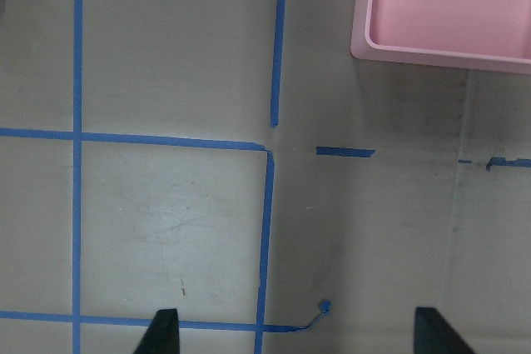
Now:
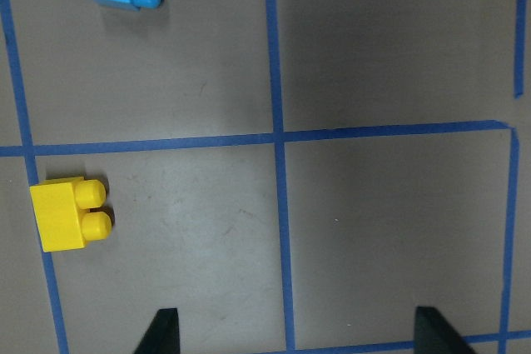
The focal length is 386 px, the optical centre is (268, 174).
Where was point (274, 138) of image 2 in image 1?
[73, 136]
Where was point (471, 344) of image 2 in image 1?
[232, 331]
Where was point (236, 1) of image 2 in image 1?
[50, 27]
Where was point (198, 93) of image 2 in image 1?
[15, 93]
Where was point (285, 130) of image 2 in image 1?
[83, 130]
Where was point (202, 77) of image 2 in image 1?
[19, 81]
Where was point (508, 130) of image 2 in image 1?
[265, 152]
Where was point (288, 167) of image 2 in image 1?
[83, 161]
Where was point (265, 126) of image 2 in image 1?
[66, 125]
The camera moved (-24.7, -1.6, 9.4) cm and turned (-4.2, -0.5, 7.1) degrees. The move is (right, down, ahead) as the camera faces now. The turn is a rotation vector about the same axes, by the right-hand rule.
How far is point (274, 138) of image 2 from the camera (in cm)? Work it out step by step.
Same point in image 1: (73, 136)
Lens distortion: small
Corrected for the turn = (73, 136) rotated by (4.2, 0.5, -7.1) degrees = (71, 132)
Shift in x = 71 - 274 = -203 px
Pixels from centre = 71 - 268 = -197 px
Depth = (focal length * move right - pixels from centre * move ahead) / shift = (386 * (-24.7) - (-197) * 9.4) / (-203) = (-9534.2 - (-1851.8)) / (-203) = -7682.4 / (-203) = 37.8 cm
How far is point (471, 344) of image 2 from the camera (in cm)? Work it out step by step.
Same point in image 1: (232, 331)
Lens distortion: small
Corrected for the turn = (232, 331) rotated by (4.2, 0.5, -7.1) degrees = (254, 302)
Shift in x = 254 - 471 = -217 px
Pixels from centre = 254 - 268 = -14 px
Depth = (focal length * move right - pixels from centre * move ahead) / shift = (386 * (-24.7) - (-14) * 9.4) / (-217) = (-9534.2 - (-131.6)) / (-217) = -9402.6 / (-217) = 43.3 cm
